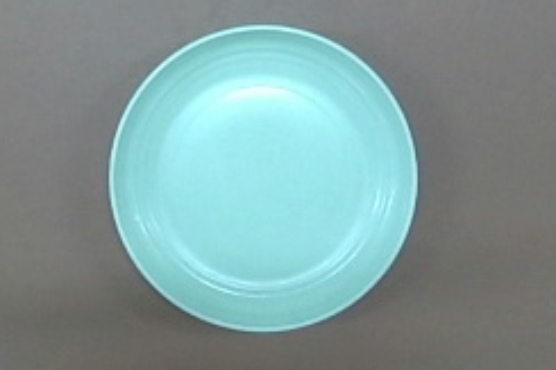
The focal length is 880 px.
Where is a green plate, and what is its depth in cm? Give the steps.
Location: (266, 180)
Endpoints: (110, 178), (416, 178)
Apparent size = 416 − 110 = 306 px
Physical size ≈ 19.7 cm
Distance from the camera = focal length × physical size ÷ apparent size = 880 × 19.7 ÷ 306 = 56.7 cm
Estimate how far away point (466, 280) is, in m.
0.595
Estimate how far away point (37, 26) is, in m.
0.583
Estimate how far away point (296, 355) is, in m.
0.597
